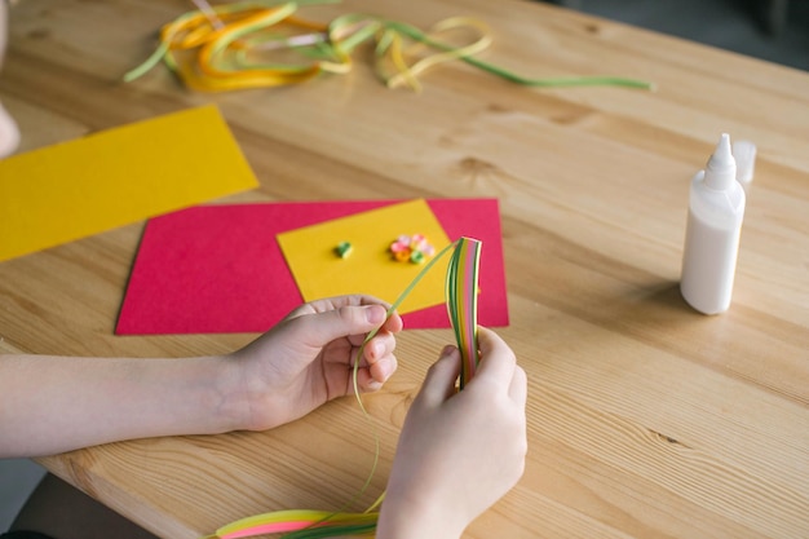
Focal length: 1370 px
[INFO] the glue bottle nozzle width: 20 millimeters
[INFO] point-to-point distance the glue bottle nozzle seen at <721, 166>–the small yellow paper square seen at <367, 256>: 301 millimeters
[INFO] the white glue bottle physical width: 39 millimeters
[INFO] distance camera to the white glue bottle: 996 millimeters
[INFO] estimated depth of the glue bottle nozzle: 981 millimeters
